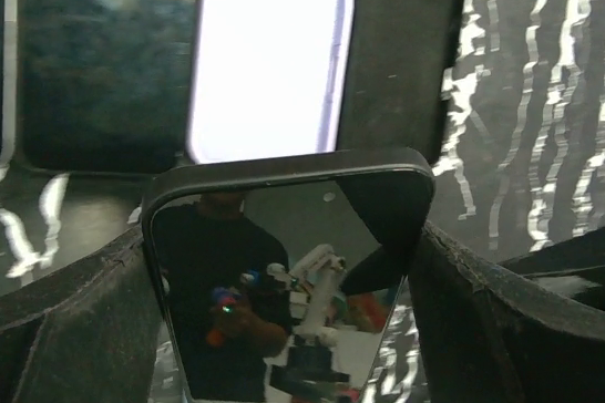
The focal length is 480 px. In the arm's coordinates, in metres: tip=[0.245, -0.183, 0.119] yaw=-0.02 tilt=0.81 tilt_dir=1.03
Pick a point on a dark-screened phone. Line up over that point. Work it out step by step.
Dark-screened phone: at (279, 322)
Going straight down, the gripper lands at: (289, 228)
Offset right in the image ≈ -0.007 m
Offset up in the image ≈ -0.026 m
Image right, in the arm's axes = (cos(yaw), sin(yaw)) = (cos(-0.02), sin(-0.02)) = (1.000, -0.020)
Image up, in the arm's axes = (-sin(yaw), cos(yaw)) = (0.020, 1.000)
Move = offset right × image right + offset up × image up = -0.007 × (1.000, -0.020) + (-0.026) × (0.020, 1.000) = (-0.008, -0.026) m
New position = tip + move = (0.245, -0.183) + (-0.008, -0.026) = (0.237, -0.209) m
Distance to move = √((-0.008)² + (-0.026)²) = 0.027 m
Lined up before the move (within 0.02 m)? 0.027 ≥ 0.02, so no
